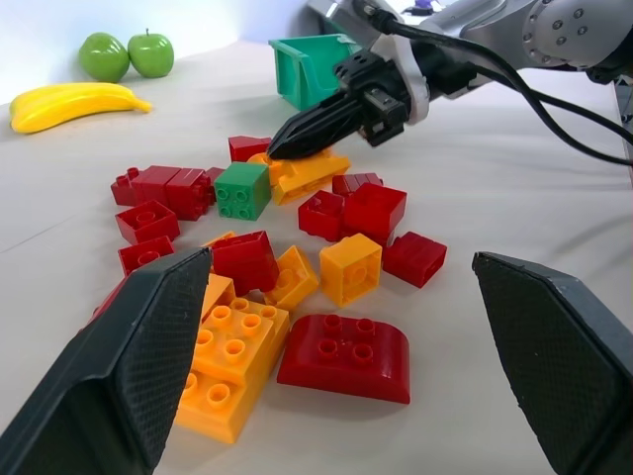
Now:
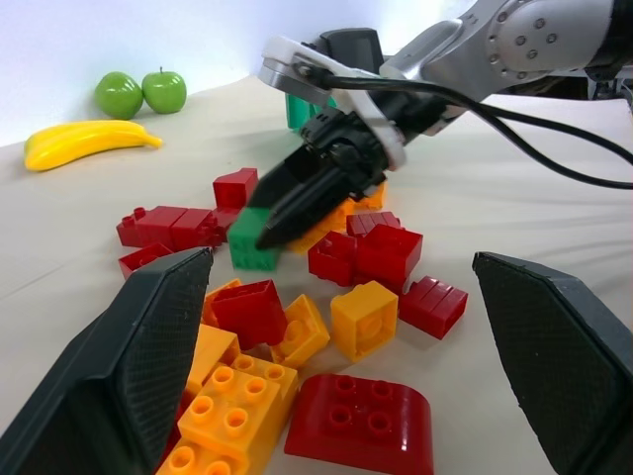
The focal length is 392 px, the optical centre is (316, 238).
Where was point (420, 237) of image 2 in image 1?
[405, 194]
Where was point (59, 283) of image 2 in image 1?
[58, 239]
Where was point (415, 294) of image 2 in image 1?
[399, 247]
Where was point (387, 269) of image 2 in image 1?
[372, 224]
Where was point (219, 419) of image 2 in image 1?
[218, 348]
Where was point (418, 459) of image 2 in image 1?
[397, 383]
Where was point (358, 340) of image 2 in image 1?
[345, 287]
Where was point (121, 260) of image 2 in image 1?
[117, 216]
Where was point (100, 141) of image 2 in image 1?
[88, 103]
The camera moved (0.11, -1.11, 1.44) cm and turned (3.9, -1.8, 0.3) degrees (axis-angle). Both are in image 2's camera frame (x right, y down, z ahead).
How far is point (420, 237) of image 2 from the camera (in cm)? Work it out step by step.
Match in image 1: (405, 194)
Lens distortion: small
Corrected for the turn = (405, 194) rotated by (-3.9, 1.8, -0.3) degrees = (417, 220)
Parallax in y = 220 - 237 = -17 px
Pixels from centre = 220 - 238 = -18 px
Depth = (focal length * move down - pixels from centre * move ahead) / parallax = (392 * (-1.11) - (-18) * 1.44) / (-17) = (-435.12 - (-25.92)) / (-17) = -409.2 / (-17) = 24.1 cm
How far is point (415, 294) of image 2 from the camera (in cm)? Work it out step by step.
Match in image 1: (399, 247)
Lens distortion: small
Corrected for the turn = (399, 247) rotated by (-3.9, 1.8, -0.3) degrees = (412, 273)
Parallax in y = 273 - 294 = -21 px
Pixels from centre = 273 - 238 = 35 px
Depth = (focal length * move down - pixels from centre * move ahead) / parallax = (392 * (-1.11) - 35 * 1.44) / (-21) = (-435.12 - 50.4) / (-21) = -485.52 / (-21) = 23.1 cm
